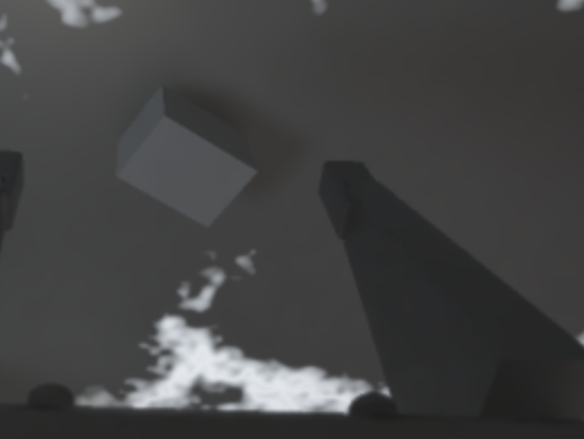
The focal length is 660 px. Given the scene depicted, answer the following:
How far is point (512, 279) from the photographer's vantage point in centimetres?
28.8

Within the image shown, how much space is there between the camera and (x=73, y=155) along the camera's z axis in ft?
0.71

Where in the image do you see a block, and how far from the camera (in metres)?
(184,157), 0.201 metres

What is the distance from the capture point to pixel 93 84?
203 mm

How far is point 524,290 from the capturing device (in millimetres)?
292
